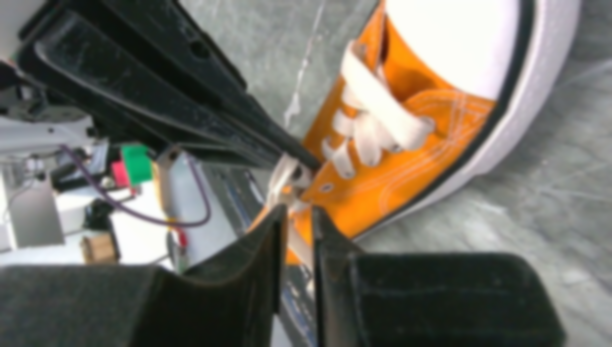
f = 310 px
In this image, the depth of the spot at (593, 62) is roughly 11 centimetres.
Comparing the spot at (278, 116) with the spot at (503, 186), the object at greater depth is the spot at (278, 116).
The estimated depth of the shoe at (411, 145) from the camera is 12 centimetres.
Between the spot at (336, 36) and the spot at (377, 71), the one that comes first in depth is the spot at (377, 71).
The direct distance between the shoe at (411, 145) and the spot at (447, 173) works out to 3 centimetres.
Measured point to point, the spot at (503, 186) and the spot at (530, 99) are 5 centimetres apart.
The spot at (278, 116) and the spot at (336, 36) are 11 centimetres apart.
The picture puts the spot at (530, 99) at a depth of 11 centimetres.
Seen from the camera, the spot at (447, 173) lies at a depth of 14 centimetres.
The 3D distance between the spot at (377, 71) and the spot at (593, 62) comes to 8 centimetres.
